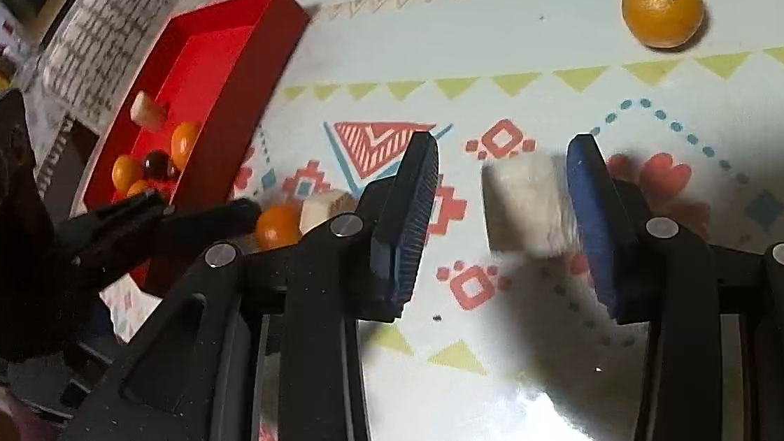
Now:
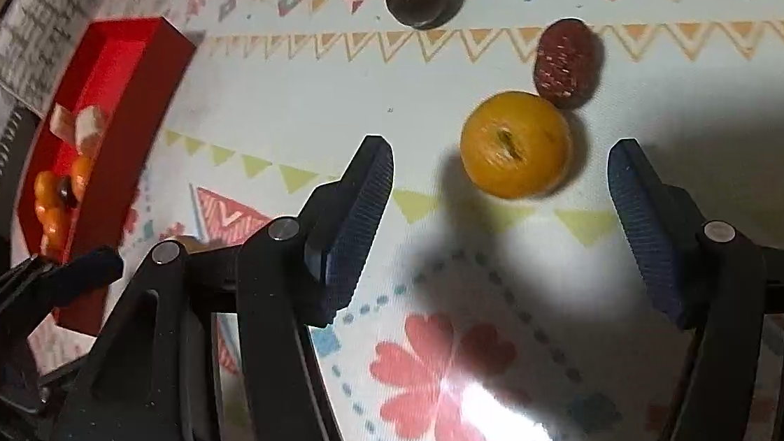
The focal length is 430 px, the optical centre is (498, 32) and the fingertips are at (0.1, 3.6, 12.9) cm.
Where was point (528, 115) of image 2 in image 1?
out of view
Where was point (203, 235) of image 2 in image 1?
[346, 163]
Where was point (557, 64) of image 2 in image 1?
out of view
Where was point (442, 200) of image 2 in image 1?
[604, 69]
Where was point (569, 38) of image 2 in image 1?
out of view
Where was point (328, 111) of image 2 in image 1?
[476, 32]
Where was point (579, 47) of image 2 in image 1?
out of view
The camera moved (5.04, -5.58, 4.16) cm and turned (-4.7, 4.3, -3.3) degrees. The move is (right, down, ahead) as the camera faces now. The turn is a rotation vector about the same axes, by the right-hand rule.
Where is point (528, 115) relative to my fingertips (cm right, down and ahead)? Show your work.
Match in image 1: out of view, so can't triangulate
Depth by eye ≈ 12.0 cm
Right of the camera = (x - centre x) * depth / focal length = (528 - 498) * 12.0 / 430 = 0.8 cm
Down from the camera = (y - centre y) * depth / focal length = (115 - 32) * 12.0 / 430 = 2.3 cm
Offset = (right, down, depth) - fingertips = (0.8, 2.3, 12.0) - (0.1, 3.6, 12.9) = (0.7, -1.3, -0.9) cm
Would the fingertips close on that exact spot? maybe
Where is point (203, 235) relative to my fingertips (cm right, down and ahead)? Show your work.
Match in image 1: (346, 163)
Lens distortion: too large to triangulate
Depth by eye ≈ 15.9 cm
Right of the camera ≈ -14.7 cm
Down from the camera ≈ 10.1 cm
Offset = (right, down, depth) - fingertips = (-14.7, 10.1, 15.9) - (0.1, 3.6, 12.9) = (-14.8, 6.5, 3.0) cm
Would the fingertips close on that exact spot? no
